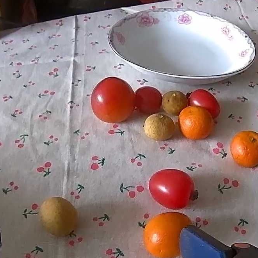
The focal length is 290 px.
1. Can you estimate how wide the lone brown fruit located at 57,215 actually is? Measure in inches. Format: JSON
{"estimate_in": 1.1}
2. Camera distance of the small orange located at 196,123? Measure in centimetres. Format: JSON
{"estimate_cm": 24.5}
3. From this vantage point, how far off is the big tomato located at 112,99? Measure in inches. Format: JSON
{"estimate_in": 10.4}
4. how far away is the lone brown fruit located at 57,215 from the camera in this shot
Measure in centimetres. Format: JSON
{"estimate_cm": 20.2}
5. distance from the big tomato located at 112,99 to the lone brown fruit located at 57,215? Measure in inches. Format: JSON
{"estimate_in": 4.8}
